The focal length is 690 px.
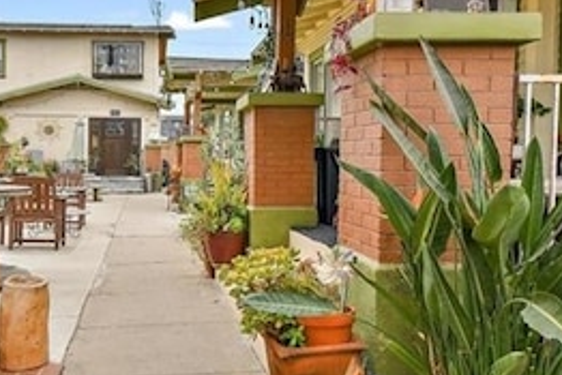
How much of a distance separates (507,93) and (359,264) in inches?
41.3

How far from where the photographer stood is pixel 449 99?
298 cm

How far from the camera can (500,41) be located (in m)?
3.32

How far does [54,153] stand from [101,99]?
2.38 metres

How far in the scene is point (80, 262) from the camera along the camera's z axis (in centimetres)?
768

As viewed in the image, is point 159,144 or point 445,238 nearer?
point 445,238

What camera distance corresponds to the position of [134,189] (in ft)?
71.6

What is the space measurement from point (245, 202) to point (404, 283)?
3.64 metres

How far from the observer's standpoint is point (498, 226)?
8.42 ft

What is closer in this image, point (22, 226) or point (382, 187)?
point (382, 187)

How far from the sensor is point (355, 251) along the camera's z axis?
3697mm

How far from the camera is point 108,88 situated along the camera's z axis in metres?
22.2

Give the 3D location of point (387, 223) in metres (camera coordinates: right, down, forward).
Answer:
(0.48, 0.17, 3.38)

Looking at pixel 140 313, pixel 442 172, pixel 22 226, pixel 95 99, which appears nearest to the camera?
pixel 442 172

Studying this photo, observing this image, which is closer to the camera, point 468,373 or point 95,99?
point 468,373

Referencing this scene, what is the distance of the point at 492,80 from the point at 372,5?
2.40ft

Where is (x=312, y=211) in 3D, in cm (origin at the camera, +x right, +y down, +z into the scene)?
(25, 21, 649)

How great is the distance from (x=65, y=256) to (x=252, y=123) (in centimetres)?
328

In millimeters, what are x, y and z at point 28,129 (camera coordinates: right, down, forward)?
(-8340, -1921, 21792)

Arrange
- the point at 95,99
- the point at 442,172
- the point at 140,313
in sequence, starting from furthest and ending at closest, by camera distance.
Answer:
the point at 95,99 > the point at 140,313 > the point at 442,172

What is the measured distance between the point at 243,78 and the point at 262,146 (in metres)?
7.39

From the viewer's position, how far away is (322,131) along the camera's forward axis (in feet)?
25.1

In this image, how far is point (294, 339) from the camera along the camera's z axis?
10.4 feet
